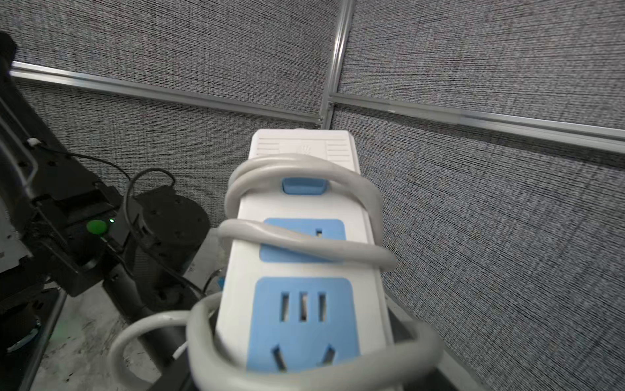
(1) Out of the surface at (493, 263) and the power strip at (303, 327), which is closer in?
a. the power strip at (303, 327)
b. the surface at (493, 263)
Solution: a. the power strip at (303, 327)
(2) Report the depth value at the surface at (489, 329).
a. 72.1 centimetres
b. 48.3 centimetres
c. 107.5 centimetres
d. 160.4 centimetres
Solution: b. 48.3 centimetres
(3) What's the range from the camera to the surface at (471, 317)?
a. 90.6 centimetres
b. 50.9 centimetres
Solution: b. 50.9 centimetres
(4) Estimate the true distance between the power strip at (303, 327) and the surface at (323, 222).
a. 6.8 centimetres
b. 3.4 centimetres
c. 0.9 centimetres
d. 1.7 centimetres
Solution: b. 3.4 centimetres
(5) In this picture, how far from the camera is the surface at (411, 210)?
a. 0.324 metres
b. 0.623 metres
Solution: b. 0.623 metres
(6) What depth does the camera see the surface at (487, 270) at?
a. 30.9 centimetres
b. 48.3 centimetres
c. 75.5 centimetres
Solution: b. 48.3 centimetres
